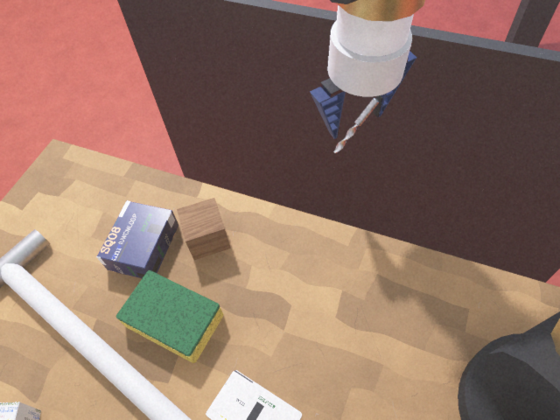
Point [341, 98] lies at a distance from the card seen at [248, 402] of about 13.1 in.
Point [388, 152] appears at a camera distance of 32.9 in.
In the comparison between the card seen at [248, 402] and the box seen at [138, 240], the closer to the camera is the card.
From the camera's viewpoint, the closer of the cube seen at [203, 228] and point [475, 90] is the cube seen at [203, 228].
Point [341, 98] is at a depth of 19.2 in.
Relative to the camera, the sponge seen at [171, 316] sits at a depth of 20.2 in.
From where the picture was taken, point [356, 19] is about 15.8 in away.
